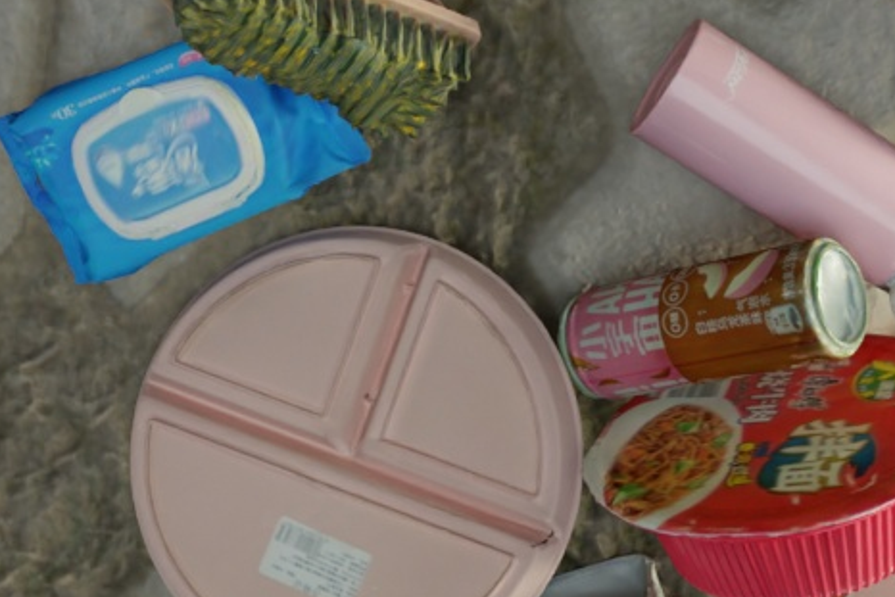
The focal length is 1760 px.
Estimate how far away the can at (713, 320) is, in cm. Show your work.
Edges: (560, 347), (869, 291)
Actual span ≈ 15.1 cm
Span in pixels = √((869 − 560)² + (347 − 291)²) = 314 px
Depth = focal length × actual span / span in pixels = 1760 × 15.1 / 314 = 84.6 cm
